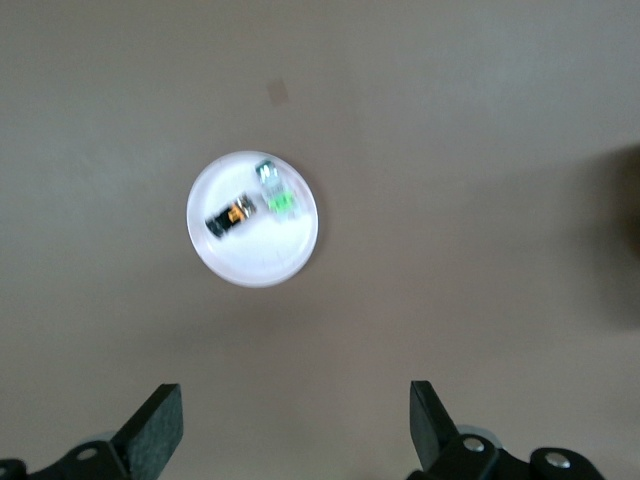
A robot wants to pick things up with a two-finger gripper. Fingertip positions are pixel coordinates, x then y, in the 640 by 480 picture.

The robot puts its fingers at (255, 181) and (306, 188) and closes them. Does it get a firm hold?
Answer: No

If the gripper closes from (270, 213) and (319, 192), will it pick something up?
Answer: Yes

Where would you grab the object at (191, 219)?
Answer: [[278, 261], [290, 282]]

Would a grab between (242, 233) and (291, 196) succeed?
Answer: No

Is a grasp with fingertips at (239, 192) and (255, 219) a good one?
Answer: Yes

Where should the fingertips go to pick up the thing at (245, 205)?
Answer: [[224, 200], [245, 229]]

